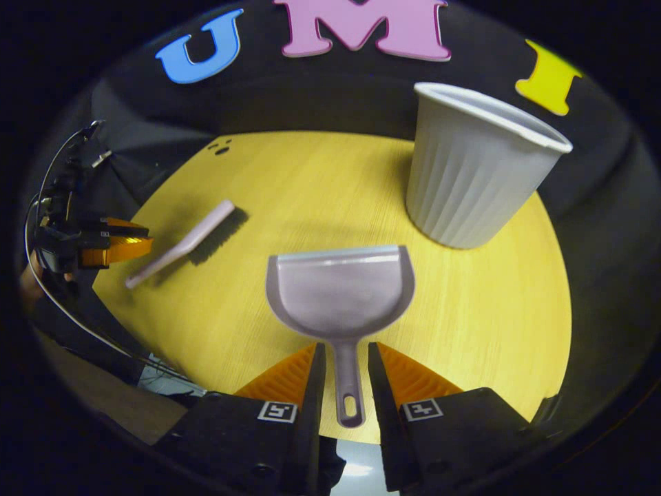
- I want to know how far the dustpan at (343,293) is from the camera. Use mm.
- roughly 265 millimetres
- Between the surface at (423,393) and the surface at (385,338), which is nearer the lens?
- the surface at (423,393)
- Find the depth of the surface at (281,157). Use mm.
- roughly 531 millimetres
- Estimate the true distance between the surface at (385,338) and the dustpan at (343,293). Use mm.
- roughly 84 millimetres
